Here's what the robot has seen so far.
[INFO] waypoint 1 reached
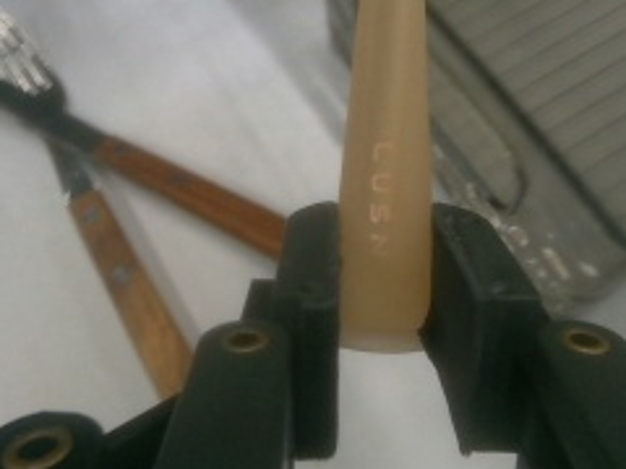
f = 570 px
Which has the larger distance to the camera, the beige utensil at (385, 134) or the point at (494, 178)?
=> The point at (494, 178) is further.
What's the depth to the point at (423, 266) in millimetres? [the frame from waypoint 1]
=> I'd estimate 80 millimetres.
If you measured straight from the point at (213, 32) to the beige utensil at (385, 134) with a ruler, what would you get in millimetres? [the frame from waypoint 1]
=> Best guess: 193 millimetres.
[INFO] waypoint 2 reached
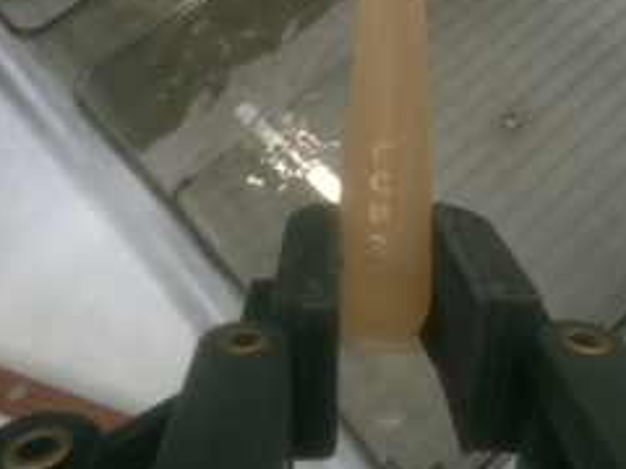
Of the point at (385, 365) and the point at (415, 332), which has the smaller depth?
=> The point at (415, 332) sits closer.
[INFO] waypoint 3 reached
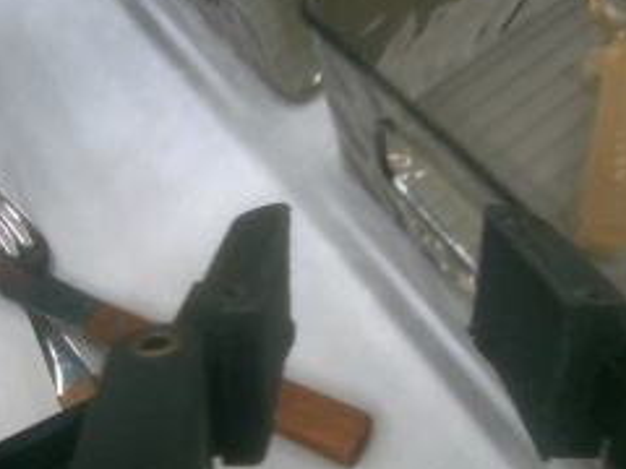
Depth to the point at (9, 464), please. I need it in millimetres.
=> Roughly 64 millimetres.
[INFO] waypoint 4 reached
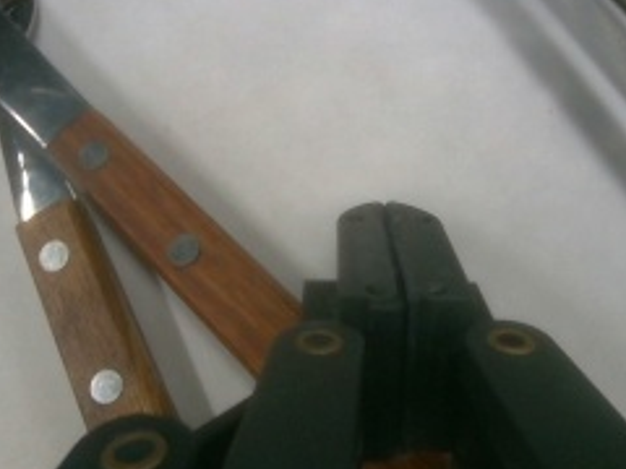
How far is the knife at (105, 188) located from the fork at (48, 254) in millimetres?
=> I get 15 millimetres.
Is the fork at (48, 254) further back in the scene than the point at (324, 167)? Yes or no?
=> No
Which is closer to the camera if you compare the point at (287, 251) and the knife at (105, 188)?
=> The knife at (105, 188) is closer.
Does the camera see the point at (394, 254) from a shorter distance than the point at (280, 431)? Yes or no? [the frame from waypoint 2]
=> No
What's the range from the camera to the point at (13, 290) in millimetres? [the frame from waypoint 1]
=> That's 215 millimetres.
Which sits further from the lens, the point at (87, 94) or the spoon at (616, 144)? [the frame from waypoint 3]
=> The point at (87, 94) lies farther out.
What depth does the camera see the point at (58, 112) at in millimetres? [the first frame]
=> Roughly 234 millimetres from the viewpoint.
